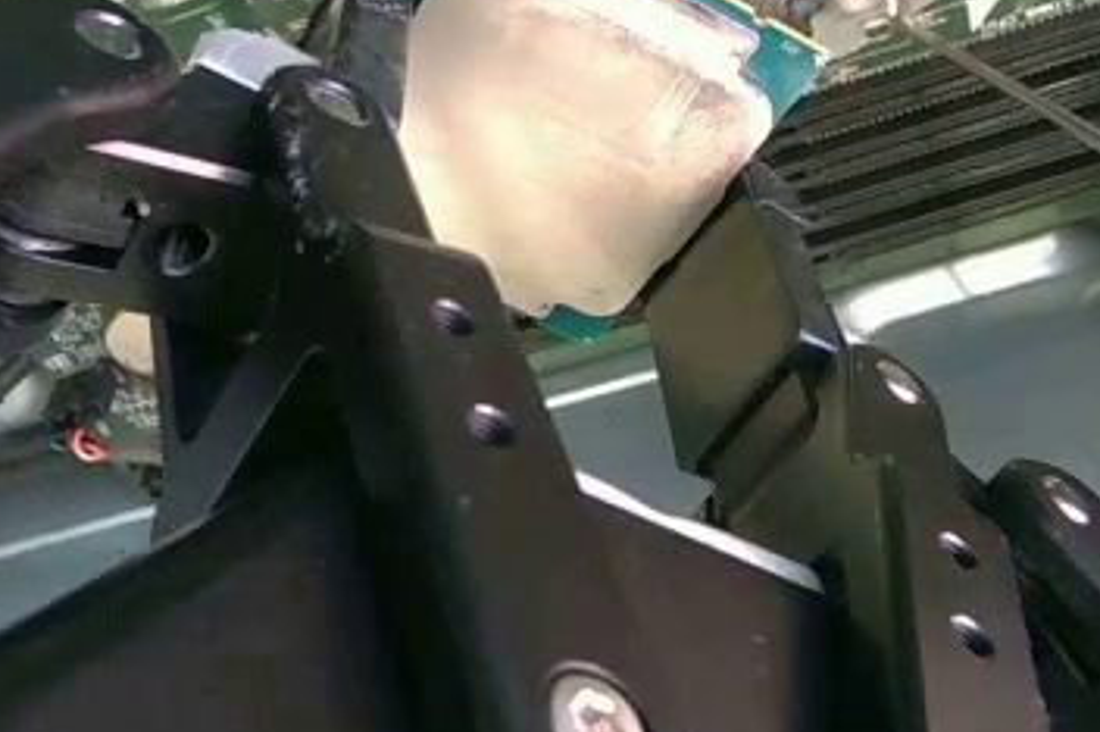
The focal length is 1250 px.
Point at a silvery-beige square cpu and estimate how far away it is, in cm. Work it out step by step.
Pixel: (585, 111)
Edge pixels: (410, 29), (713, 204)
Apparent size = √((713 − 410)² + (204 − 29)²) = 350 px
Real size ≈ 4.2 cm
Distance = focal length × real size ÷ apparent size = 1250 × 4.2 ÷ 350 = 15.0 cm
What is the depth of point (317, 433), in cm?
8.8
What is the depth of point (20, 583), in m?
0.272
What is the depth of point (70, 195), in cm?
10.0
